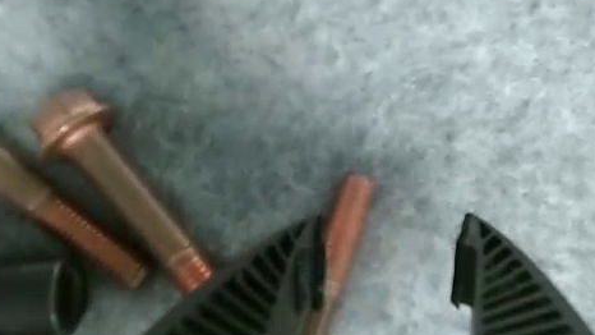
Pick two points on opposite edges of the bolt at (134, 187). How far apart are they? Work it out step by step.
Real size ≈ 4.6 cm
Opposite edges: (46, 101), (196, 247)
Size in pixels = √((196 − 46)² + (247 − 101)²) = 209 px
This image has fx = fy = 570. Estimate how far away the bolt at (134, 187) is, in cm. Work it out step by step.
Distance = focal length × real size ÷ size in pixels = 570 × 4.6 ÷ 209 = 12.5 cm
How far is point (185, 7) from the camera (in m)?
0.150
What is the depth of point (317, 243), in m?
0.119
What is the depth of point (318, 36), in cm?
15.3
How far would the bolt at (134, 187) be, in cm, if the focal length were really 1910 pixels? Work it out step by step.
Distance = focal length × real size ÷ size in pixels = 1910 × 4.6 ÷ 209 = 42.0 cm
